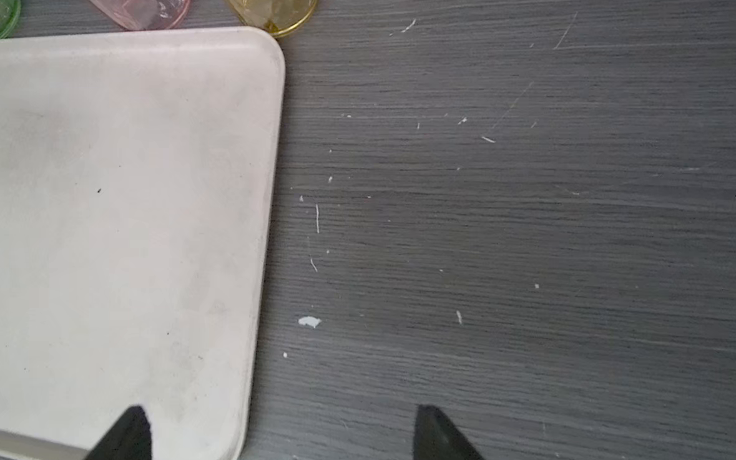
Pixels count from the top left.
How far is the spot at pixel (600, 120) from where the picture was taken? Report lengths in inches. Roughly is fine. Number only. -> 10
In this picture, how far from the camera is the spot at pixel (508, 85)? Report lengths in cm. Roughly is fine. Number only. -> 27
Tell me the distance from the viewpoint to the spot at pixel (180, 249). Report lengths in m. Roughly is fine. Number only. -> 0.26
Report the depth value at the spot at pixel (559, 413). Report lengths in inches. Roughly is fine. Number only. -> 9
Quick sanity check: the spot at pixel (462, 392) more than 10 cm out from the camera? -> Yes.
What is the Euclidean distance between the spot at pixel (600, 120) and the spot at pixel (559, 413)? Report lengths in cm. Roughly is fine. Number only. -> 15
